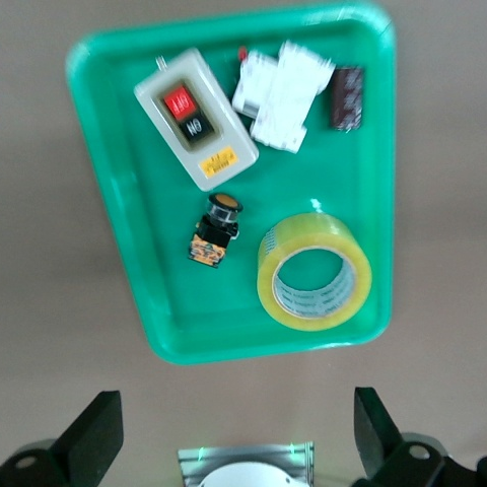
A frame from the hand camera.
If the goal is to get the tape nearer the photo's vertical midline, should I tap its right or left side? right
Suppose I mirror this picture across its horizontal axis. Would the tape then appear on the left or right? right
